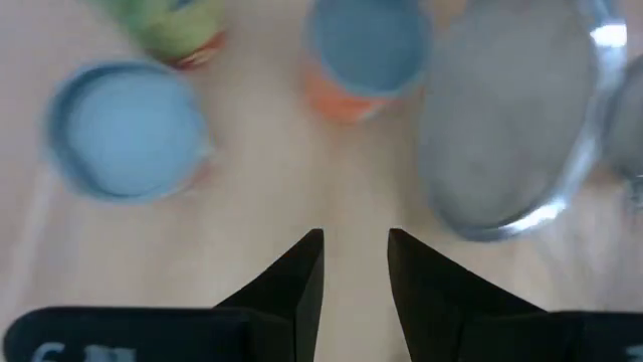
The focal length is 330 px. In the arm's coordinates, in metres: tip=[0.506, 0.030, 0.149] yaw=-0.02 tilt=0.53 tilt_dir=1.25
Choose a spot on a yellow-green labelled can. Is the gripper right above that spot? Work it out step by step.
Yellow-green labelled can: at (175, 26)
Where the gripper would land: (314, 238)
Gap right in the picture ~ -0.077 m
Gap up in the picture ~ 0.103 m
Picture right, in the arm's axes = (cos(yaw), sin(yaw)) = (cos(-0.02), sin(-0.02)) = (1.000, -0.020)
Picture up, in the arm's axes = (-sin(yaw), cos(yaw)) = (0.020, 1.000)
Move = gap right * picture right + gap up * picture up = -0.077 * (1.000, -0.020) + 0.103 * (0.020, 1.000) = (-0.075, 0.105) m
New position = tip + move = (0.506, 0.030) + (-0.075, 0.105) = (0.431, 0.135) m
Distance to move = sqrt((-0.075)**2 + 0.105**2) = 0.129 m
Lined up (within 0.02 m)? 0.129 >= 0.02, so no
